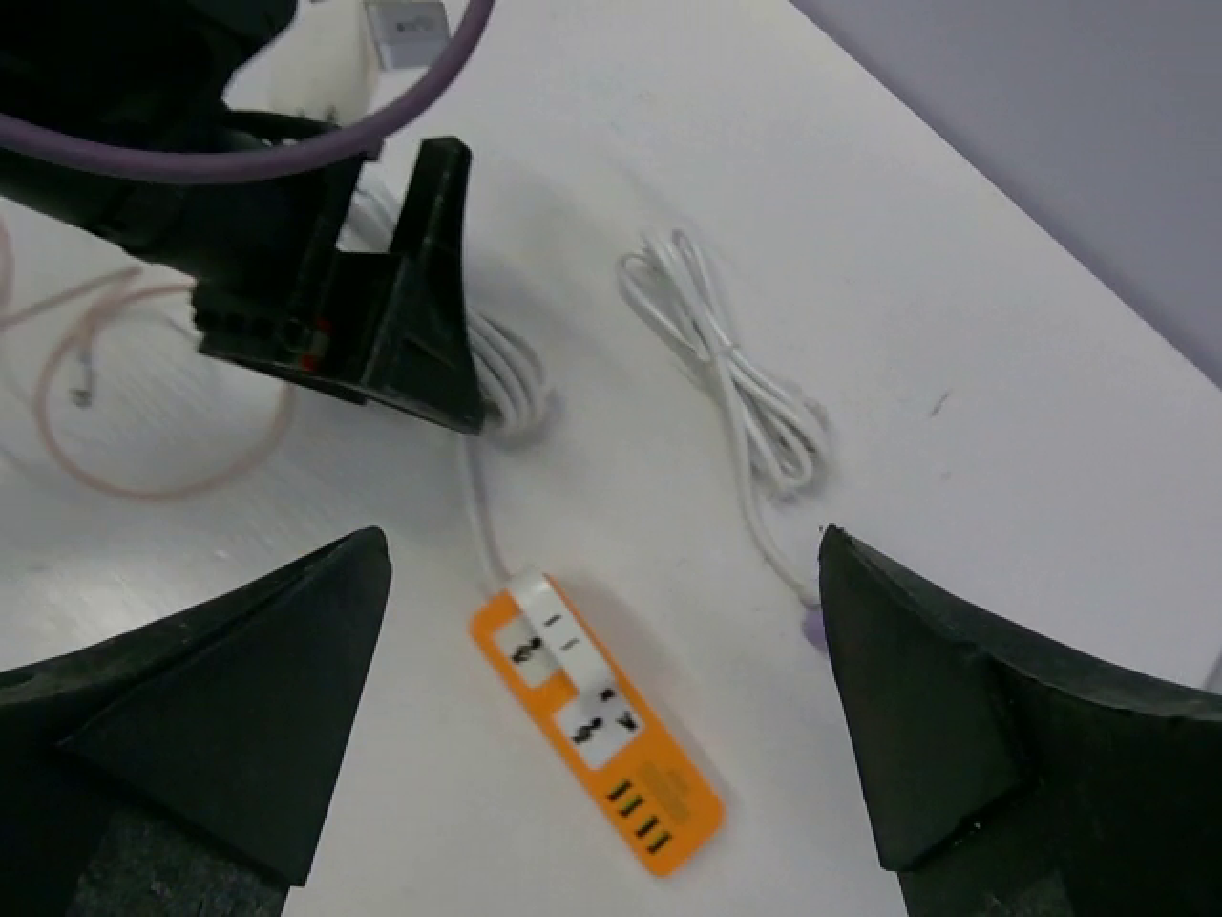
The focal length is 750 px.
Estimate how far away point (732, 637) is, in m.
0.42
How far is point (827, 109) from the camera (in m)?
0.52
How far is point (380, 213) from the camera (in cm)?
42.7
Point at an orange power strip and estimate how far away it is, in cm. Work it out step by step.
Location: (531, 635)
Edges: (501, 594), (696, 851)
Span in pixels = √((696 - 501)² + (851 - 594)²) = 323 px
True span ≈ 15.8 cm
Distance = focal length × true span / span in pixels = 750 × 15.8 / 323 = 36.7 cm
